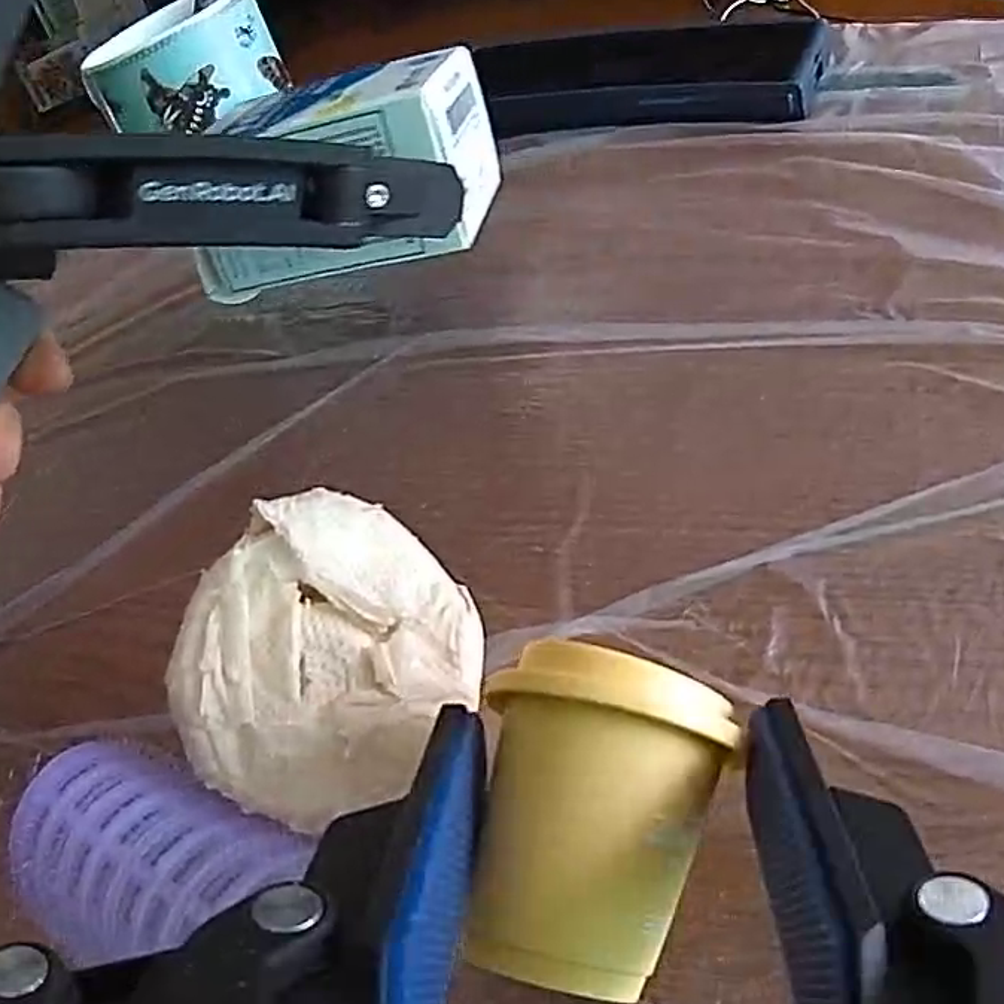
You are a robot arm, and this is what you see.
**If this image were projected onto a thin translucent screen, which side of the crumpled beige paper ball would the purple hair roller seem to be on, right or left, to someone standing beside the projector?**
left

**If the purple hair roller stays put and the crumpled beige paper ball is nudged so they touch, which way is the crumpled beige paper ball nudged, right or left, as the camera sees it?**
left

